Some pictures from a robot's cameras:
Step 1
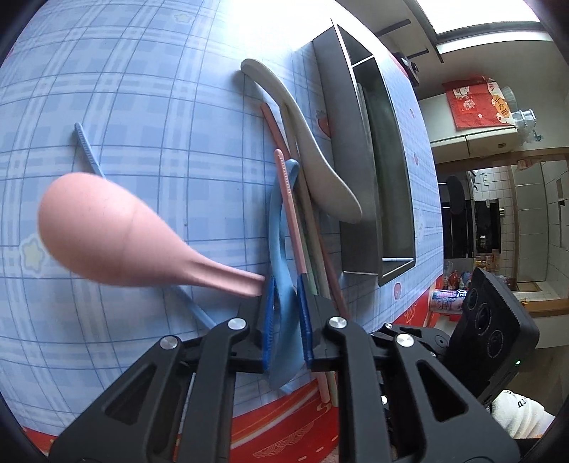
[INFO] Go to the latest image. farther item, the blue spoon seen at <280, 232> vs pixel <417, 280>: Pixel <417, 280>.
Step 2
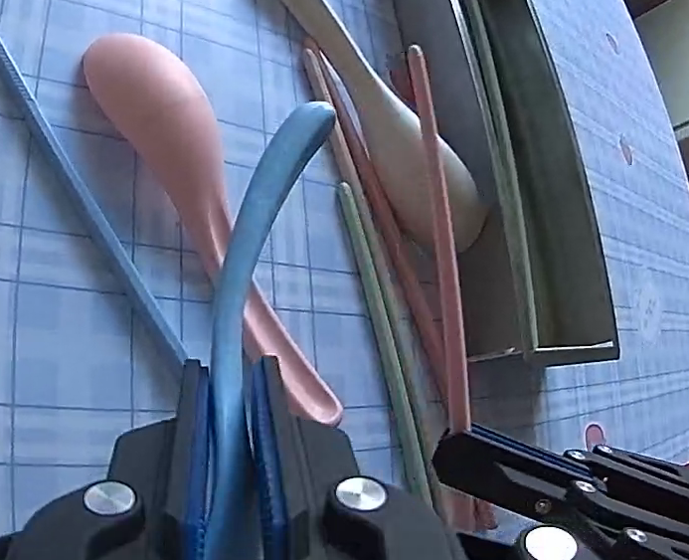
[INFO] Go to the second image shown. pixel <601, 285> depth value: 30 centimeters.
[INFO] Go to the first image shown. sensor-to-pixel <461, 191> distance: 103 centimeters.
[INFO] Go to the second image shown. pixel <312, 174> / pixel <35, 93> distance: 11 centimeters.
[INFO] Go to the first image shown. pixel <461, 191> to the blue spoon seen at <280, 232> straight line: 145 centimeters.
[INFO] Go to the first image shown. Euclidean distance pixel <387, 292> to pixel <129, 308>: 27 centimeters.
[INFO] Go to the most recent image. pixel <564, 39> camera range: 47 centimeters.
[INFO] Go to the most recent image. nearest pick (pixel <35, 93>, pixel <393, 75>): Pixel <35, 93>.
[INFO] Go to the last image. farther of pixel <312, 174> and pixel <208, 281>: Pixel <312, 174>.
